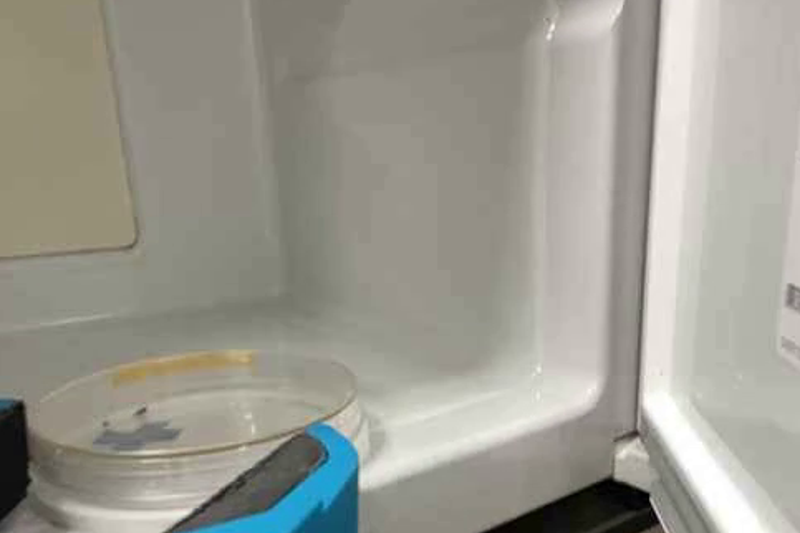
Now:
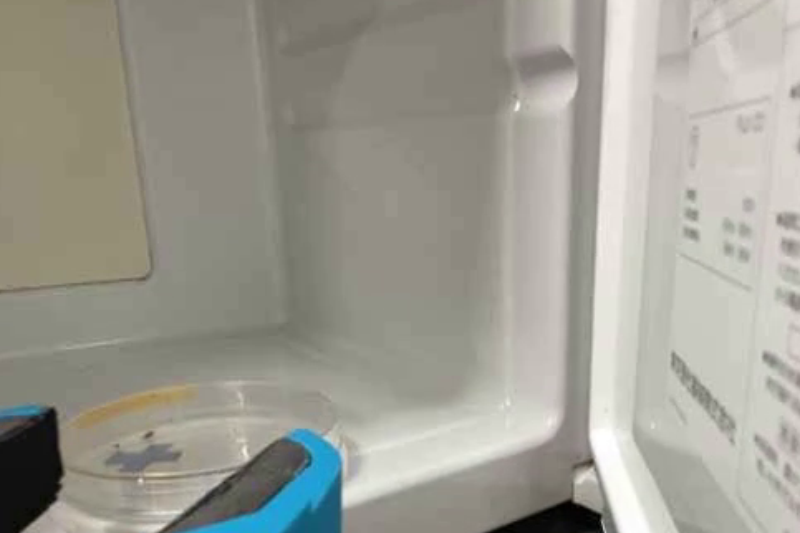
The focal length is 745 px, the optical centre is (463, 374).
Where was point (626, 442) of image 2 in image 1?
[689, 407]
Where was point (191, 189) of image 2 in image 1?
[178, 148]
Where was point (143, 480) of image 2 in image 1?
[138, 460]
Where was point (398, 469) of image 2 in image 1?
[427, 445]
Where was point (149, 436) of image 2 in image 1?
[143, 412]
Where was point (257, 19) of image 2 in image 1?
out of view
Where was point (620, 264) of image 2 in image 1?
[680, 204]
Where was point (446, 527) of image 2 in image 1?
[481, 509]
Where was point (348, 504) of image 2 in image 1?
[375, 485]
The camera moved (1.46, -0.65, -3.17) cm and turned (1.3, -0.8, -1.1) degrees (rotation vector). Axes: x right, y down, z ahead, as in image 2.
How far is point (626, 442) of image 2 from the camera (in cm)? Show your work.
In image 1: (689, 407)
Lens distortion: small
Without the rotation = (689, 407) rotated by (-1.3, 0.8, 1.1) degrees = (700, 429)
Parallax in x = 700 - 626 = 74 px
Pixels from centre = 700 - 463 = 237 px
Depth = (focal length * move right - pixels from centre * move ahead) / parallax = (745 * 1.46 - 237 * (-3.17)) / 74 = (1087.7 - (-751.29)) / 74 = 1838.99 / 74 = 24.9 cm
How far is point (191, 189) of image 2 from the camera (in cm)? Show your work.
In image 1: (178, 148)
Lens distortion: small
Without the rotation = (178, 148) rotated by (-1.3, 0.8, 1.1) degrees = (196, 162)
Parallax in y = 162 - 189 = -27 px
Pixels from centre = 162 - 374 = -212 px
Depth = (focal length * move down - pixels from centre * move ahead) / parallax = (745 * (-0.65) - (-212) * (-3.17)) / (-27) = (-484.25 - 672.04) / (-27) = -1156.29 / (-27) = 42.8 cm
